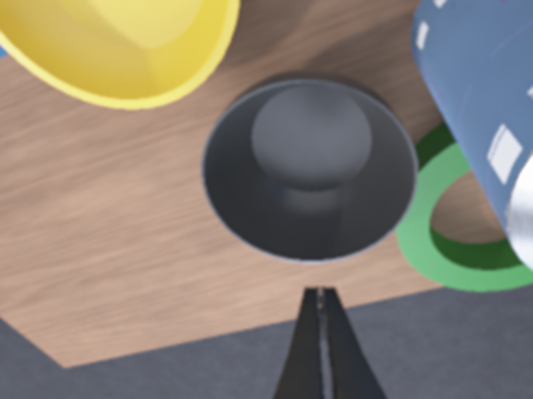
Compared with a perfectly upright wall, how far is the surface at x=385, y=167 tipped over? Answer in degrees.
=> 33
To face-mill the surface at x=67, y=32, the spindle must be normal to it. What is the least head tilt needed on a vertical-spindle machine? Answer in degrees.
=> 44
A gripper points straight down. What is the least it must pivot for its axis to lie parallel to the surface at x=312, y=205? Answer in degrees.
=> 40
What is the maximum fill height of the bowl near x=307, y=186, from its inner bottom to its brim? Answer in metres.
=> 0.04
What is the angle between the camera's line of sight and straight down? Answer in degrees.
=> 36
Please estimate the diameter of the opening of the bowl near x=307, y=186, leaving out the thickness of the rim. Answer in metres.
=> 0.09
